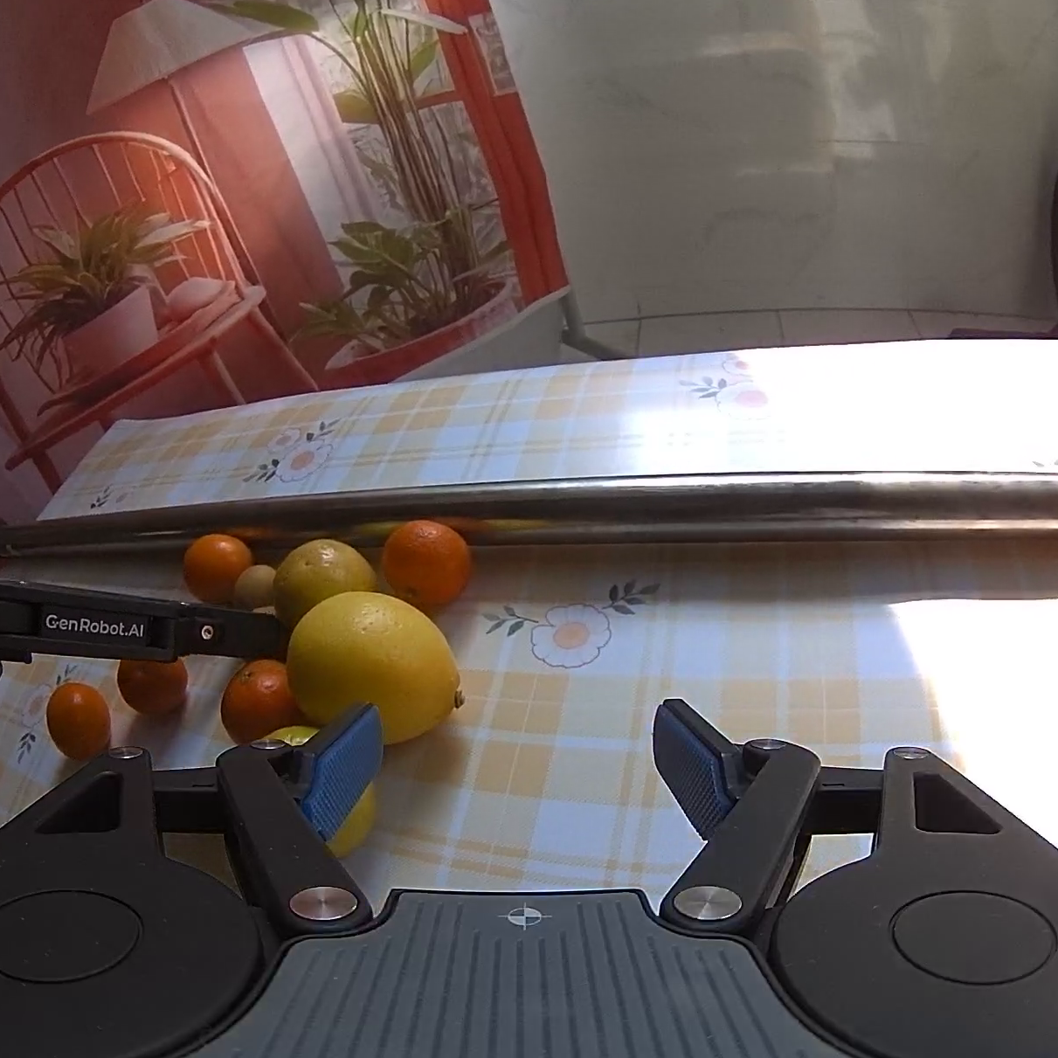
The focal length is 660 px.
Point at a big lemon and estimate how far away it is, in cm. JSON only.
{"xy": [364, 644], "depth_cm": 21.1}
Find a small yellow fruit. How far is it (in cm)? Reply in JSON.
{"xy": [321, 569], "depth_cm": 25.4}
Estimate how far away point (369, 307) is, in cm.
94.3
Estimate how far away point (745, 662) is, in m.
0.220
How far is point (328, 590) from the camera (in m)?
0.252
